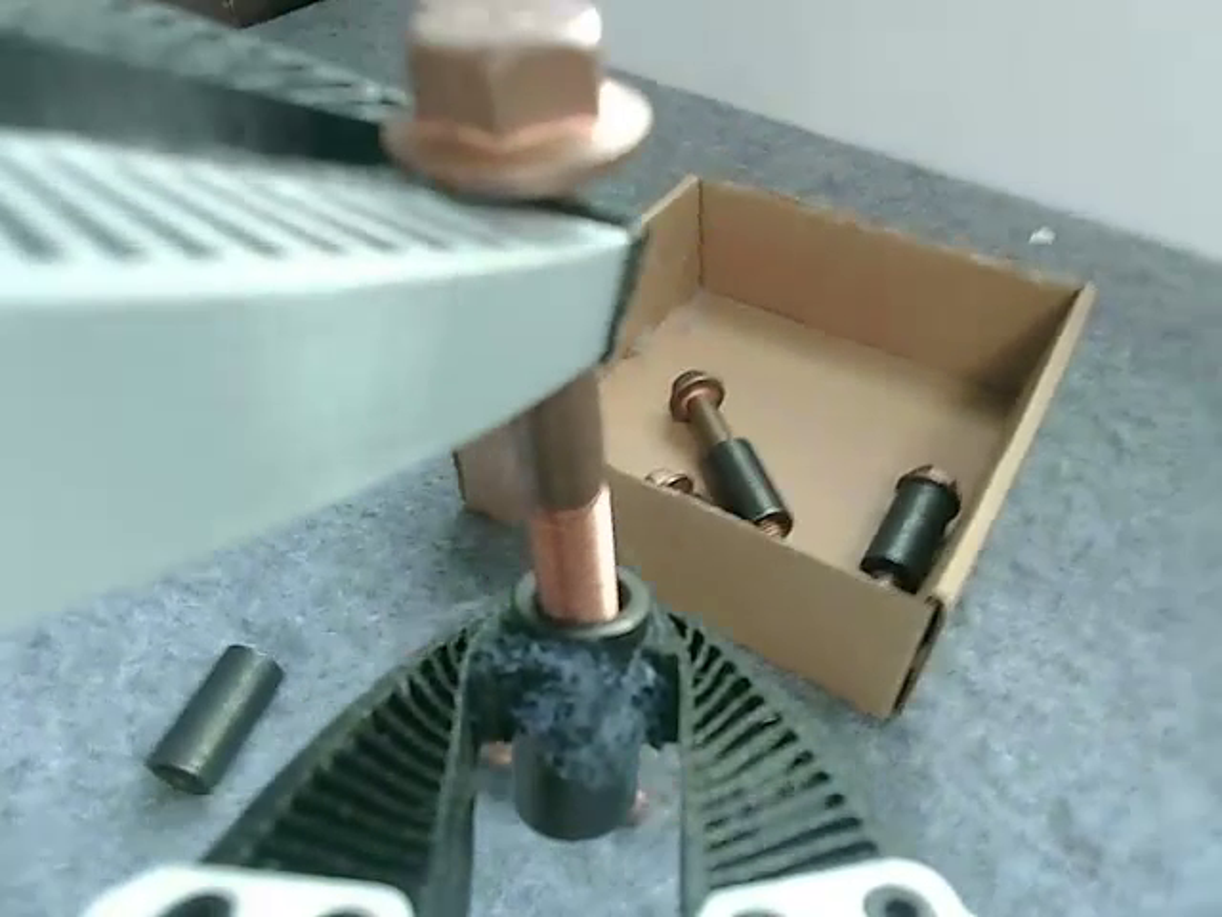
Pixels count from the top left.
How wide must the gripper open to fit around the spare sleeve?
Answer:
0.8 in
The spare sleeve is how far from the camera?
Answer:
8.8 in
